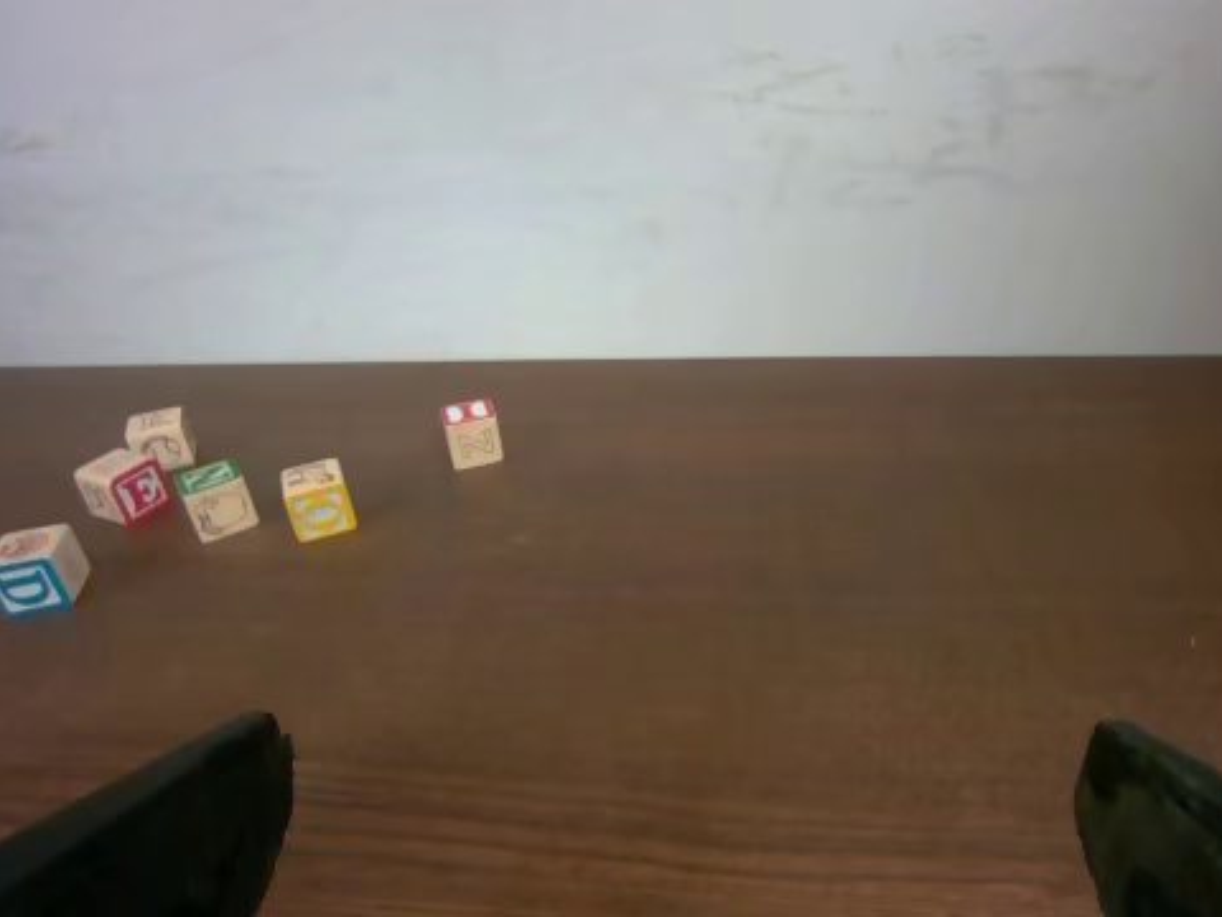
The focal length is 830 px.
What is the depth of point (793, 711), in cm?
32.3
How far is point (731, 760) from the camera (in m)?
0.303
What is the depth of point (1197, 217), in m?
0.555
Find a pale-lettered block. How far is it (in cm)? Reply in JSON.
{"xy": [34, 569], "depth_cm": 38.6}
